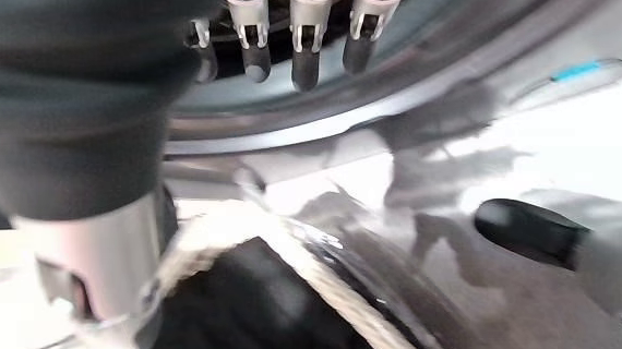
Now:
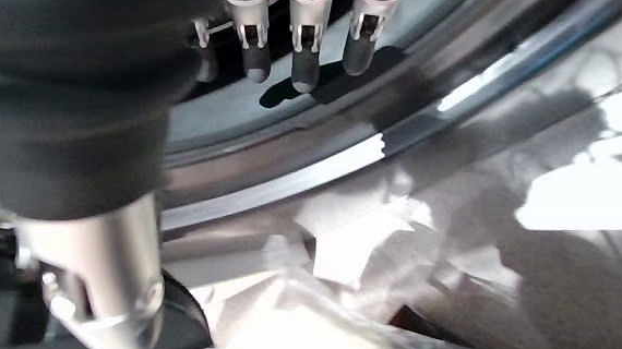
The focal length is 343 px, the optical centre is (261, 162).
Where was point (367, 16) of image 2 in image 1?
on the gripper
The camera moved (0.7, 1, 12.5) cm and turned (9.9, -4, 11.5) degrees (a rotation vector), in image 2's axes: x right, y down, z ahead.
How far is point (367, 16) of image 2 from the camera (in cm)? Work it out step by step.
Same point in image 1: it moves with the camera, so can't triangulate
Depth by eye ~ 12.5 cm
